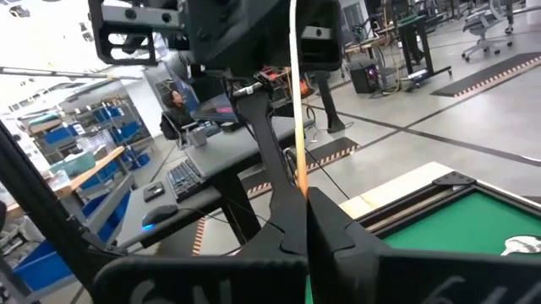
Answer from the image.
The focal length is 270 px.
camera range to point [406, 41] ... 177 inches
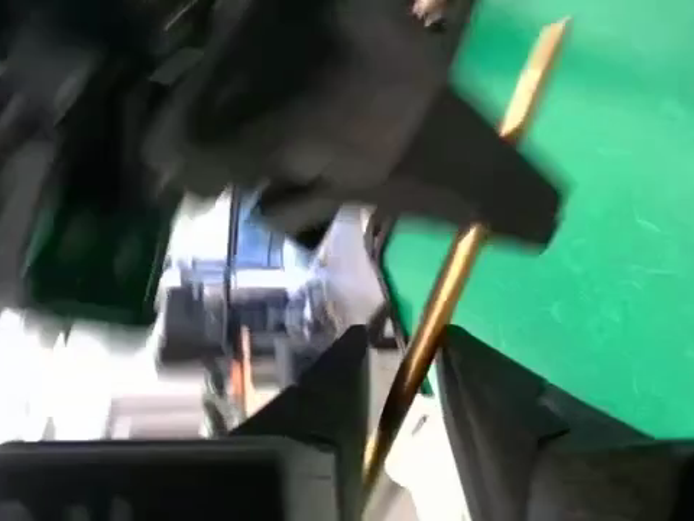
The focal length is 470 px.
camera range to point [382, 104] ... 4 inches
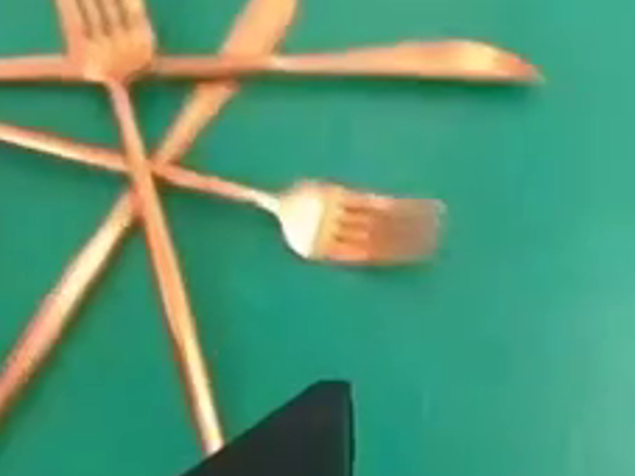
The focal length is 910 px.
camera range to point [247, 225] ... 11 inches
